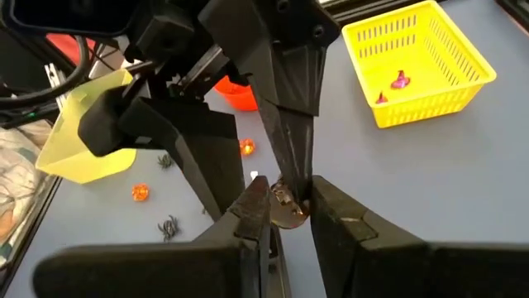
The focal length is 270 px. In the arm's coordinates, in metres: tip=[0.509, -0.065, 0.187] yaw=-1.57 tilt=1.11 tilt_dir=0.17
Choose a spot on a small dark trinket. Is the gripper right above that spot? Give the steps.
Small dark trinket: at (169, 230)
Where the gripper would land: (288, 195)
Error right in the image: about -0.192 m
Error up in the image: about 0.087 m (measured in the arm's xy plane; from this camera angle, the point appears below the landing spot)
Image right, in the arm's axes = (cos(yaw), sin(yaw)) = (cos(-1.57), sin(-1.57)) = (0.001, -1.000)
Image up, in the arm's axes = (-sin(yaw), cos(yaw)) = (1.000, 0.001)
Move = error right * image right + error up * image up = -0.192 * (0.001, -1.000) + 0.087 * (1.000, 0.001) = (0.087, 0.192) m
Target = tip + move = (0.509, -0.065) + (0.087, 0.192) = (0.596, 0.127) m
Length of the move = sqrt(0.087^2 + 0.192^2) = 0.211 m
Lined up (within 0.02 m)? 0.211 >= 0.02, so no
